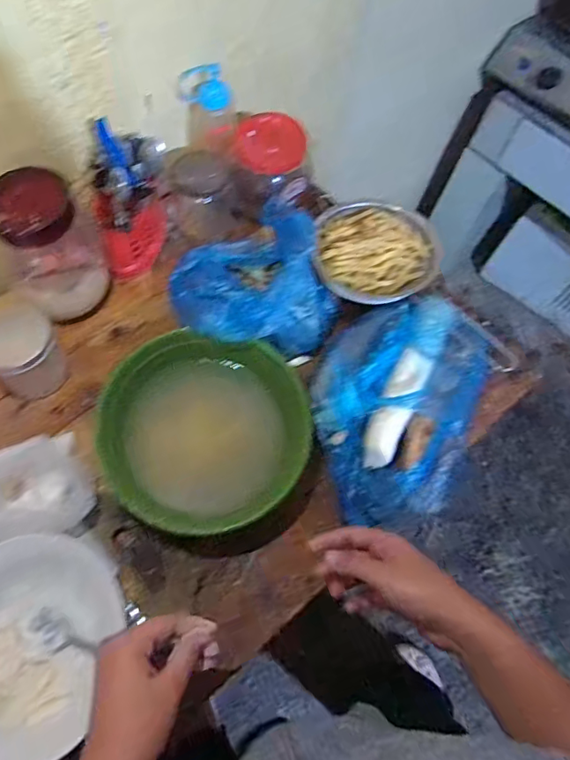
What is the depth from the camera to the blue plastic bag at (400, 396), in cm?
64.8
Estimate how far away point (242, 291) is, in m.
0.660
